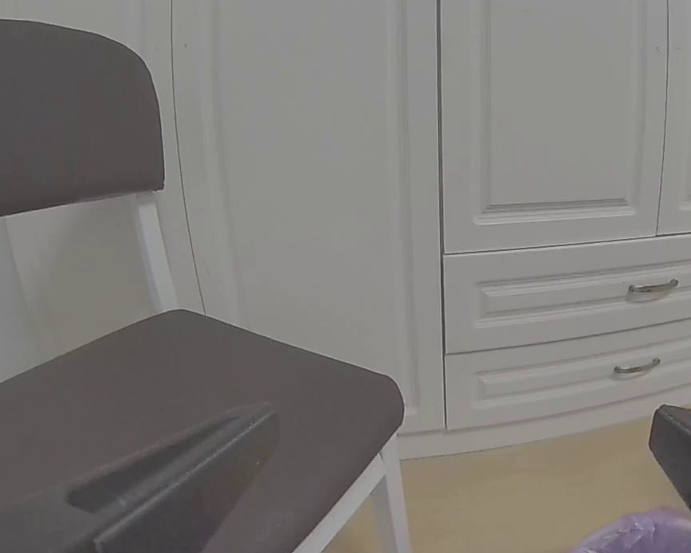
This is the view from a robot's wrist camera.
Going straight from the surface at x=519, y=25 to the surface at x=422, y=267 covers 0.406 meters.
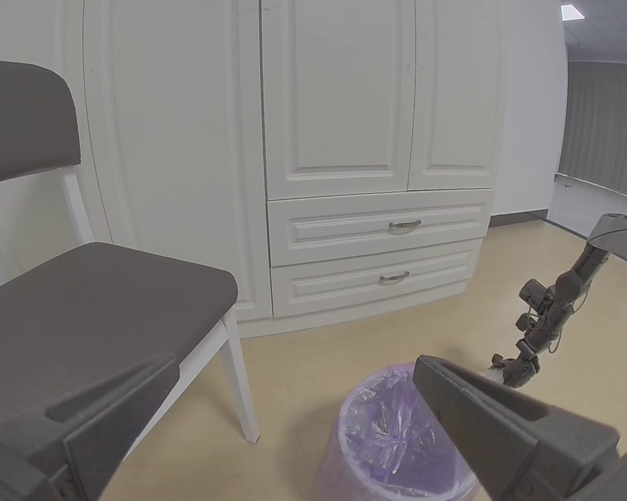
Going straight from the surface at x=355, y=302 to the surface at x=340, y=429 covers 0.531 meters.
